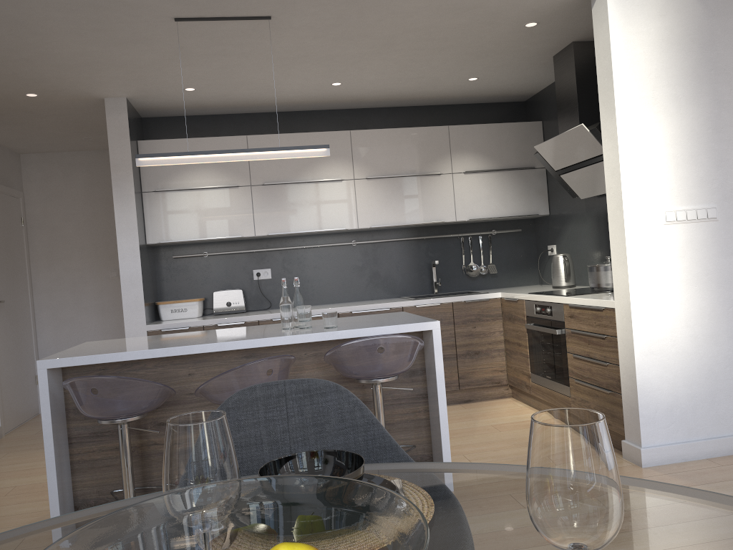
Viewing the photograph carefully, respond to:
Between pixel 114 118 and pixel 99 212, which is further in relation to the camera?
pixel 99 212

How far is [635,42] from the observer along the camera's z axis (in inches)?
128

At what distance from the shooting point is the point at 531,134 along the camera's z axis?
5364 millimetres

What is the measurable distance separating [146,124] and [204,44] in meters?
1.72

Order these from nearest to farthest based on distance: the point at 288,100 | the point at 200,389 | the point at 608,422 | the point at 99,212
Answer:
the point at 200,389 → the point at 608,422 → the point at 288,100 → the point at 99,212

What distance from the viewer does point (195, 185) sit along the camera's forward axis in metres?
4.92

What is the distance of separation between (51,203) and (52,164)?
377mm

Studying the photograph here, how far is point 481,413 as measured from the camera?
15.2 ft

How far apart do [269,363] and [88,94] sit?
281 cm

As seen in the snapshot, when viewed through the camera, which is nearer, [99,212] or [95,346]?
[95,346]

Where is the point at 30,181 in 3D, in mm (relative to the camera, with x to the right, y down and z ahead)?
(-3255, -905, 6149)

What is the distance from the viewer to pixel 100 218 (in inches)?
246

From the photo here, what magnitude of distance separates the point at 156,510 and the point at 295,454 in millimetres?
498

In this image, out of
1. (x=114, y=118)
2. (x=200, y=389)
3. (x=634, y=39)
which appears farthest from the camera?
(x=114, y=118)

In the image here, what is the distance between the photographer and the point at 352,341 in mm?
2793

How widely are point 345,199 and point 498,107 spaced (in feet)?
5.57

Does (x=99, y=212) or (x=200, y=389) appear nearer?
(x=200, y=389)

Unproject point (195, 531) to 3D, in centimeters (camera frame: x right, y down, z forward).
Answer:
(-15, 22, 55)

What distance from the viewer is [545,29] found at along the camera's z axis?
3.89 meters

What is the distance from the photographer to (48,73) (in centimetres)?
394

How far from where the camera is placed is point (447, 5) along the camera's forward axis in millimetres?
3402

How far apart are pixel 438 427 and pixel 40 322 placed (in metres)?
4.66

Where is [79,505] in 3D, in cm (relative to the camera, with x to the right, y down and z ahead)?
(-136, 109, 301)
